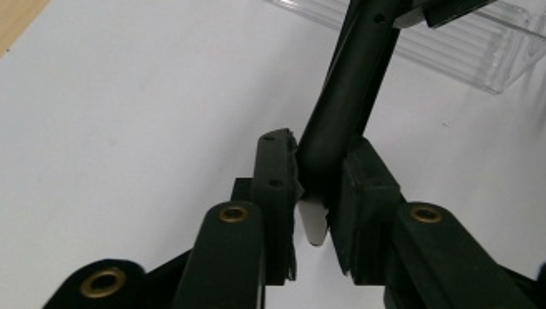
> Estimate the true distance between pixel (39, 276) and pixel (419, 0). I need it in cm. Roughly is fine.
31 cm
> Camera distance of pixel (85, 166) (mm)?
298 mm
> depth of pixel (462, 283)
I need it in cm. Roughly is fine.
5 cm
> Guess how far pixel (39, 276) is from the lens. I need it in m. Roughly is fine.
0.27 m
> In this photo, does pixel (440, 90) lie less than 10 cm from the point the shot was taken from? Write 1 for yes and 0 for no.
0
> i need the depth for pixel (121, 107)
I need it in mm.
314 mm
